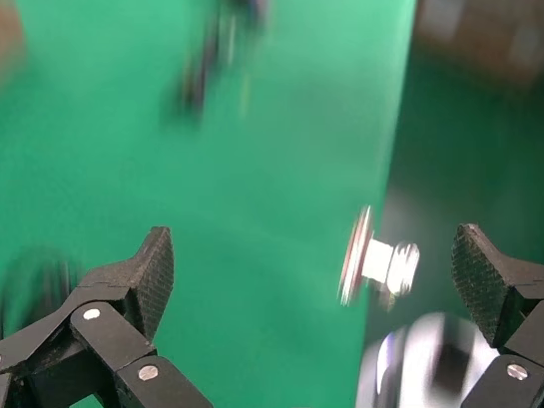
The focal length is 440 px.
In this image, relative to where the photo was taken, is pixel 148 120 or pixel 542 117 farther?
pixel 542 117

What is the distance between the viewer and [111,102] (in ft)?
1.221

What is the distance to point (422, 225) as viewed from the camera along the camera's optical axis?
146.8 cm

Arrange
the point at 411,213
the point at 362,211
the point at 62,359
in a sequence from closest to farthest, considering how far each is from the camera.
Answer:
the point at 62,359 < the point at 362,211 < the point at 411,213

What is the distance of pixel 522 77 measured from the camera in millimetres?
1838

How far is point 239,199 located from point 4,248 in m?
0.170

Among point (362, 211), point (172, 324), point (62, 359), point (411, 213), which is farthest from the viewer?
point (411, 213)

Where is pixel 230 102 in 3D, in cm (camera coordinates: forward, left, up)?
(38.8, 3.7, 9.0)

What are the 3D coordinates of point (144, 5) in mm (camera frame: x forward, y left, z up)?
(424, 122, 190)

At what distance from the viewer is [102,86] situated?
0.378 meters

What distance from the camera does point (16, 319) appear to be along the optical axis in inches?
11.45

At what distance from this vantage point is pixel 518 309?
112 millimetres

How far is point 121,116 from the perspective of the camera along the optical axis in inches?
14.48

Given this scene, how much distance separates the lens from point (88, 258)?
314 millimetres

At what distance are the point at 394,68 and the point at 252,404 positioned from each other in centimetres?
34.0

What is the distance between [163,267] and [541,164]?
1.903 metres

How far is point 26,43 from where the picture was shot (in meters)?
0.387

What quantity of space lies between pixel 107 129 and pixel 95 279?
0.265 metres

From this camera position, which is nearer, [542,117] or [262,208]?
[262,208]

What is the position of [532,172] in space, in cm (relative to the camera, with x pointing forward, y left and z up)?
(166.3, -102.2, 12.5)

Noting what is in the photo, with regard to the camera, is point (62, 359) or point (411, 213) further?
point (411, 213)

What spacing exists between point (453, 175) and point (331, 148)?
1.373 m

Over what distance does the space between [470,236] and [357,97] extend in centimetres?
29.3
